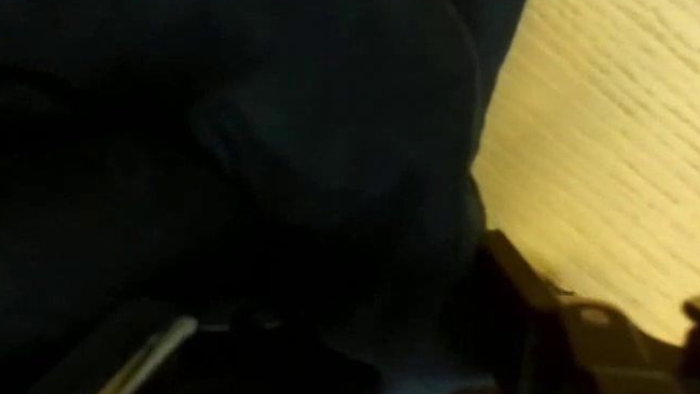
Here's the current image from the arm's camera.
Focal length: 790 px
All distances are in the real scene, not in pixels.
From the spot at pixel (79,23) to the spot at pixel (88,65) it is 0.9 cm.
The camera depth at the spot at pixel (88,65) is 15.7 cm.
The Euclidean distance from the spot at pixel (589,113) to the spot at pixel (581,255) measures 4.2 cm.
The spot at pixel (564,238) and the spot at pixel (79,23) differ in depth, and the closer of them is the spot at pixel (79,23).
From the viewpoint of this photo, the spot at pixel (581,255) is 23.8 cm away.
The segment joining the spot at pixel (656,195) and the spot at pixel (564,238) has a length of 2.7 cm.
